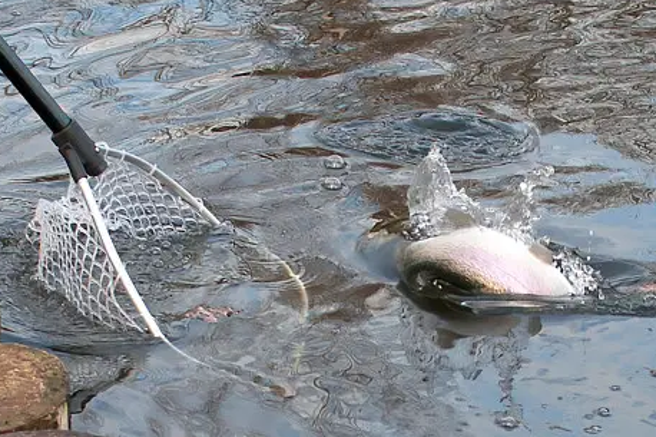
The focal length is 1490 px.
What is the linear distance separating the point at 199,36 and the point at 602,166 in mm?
2377

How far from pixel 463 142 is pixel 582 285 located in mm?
1322

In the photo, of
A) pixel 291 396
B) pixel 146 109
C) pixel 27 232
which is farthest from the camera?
pixel 146 109

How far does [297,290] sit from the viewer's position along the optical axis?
5.03m

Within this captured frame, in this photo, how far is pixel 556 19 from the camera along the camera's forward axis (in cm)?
743

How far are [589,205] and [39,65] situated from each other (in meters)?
2.85

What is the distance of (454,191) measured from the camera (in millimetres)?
5499

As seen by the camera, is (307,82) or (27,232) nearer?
(27,232)

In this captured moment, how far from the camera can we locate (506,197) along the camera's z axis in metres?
5.66

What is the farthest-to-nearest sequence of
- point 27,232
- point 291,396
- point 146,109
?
point 146,109, point 27,232, point 291,396

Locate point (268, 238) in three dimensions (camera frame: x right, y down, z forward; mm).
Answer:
(-215, 73, 5387)

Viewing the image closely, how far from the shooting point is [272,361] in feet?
15.1

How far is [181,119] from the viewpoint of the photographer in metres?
6.45

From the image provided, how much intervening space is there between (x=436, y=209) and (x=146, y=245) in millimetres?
1051

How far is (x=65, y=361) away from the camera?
14.9 ft

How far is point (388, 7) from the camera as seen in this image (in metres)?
7.68

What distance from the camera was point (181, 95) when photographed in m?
6.70

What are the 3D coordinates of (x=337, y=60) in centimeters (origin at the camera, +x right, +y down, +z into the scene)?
(4, -74, 703)

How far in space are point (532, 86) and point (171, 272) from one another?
2280 millimetres

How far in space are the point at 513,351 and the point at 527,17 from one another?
3.19 metres

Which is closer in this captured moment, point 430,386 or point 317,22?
point 430,386

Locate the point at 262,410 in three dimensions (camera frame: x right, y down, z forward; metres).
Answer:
(-0.19, 0.56, 4.32)

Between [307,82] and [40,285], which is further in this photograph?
[307,82]
